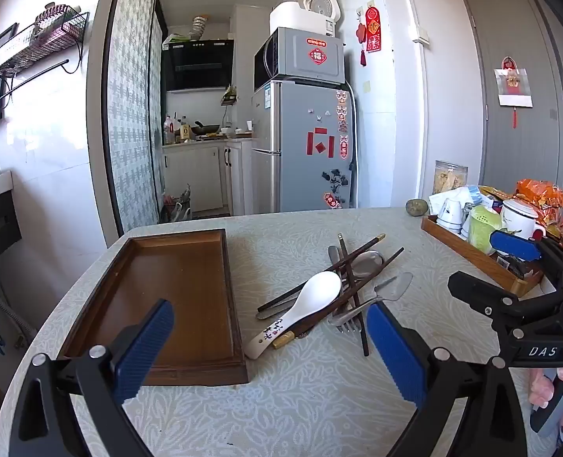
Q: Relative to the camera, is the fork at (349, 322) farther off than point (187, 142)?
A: nope
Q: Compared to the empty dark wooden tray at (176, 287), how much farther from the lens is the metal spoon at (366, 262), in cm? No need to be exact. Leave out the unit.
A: 5
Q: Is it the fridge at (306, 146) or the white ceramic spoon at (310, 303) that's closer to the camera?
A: white ceramic spoon
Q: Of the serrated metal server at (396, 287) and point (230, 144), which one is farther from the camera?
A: point (230, 144)
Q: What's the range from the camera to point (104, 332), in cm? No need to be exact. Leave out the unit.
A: 19
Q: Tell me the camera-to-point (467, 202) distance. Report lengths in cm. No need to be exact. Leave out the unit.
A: 44
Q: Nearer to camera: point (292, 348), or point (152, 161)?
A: point (292, 348)
